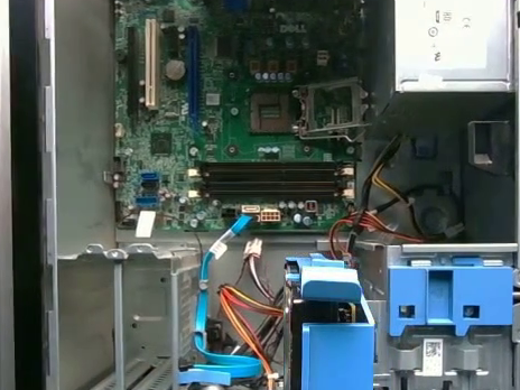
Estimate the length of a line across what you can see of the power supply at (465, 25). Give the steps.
Physical size ≈ 7.7 cm
Edges: (396, 27), (509, 25)
Size in pixels = √((509 - 396)² + (27 - 25)²) = 113 px
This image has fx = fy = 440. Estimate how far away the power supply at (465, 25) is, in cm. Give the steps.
Depth = focal length × physical size / size in pixels = 440 × 7.7 / 113 = 30.0 cm
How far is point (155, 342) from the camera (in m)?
0.46
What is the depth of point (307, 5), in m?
0.43
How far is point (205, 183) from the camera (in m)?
0.44
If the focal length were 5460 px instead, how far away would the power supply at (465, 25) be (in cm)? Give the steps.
Depth = focal length × physical size / size in pixels = 5460 × 7.7 / 113 = 372.1 cm
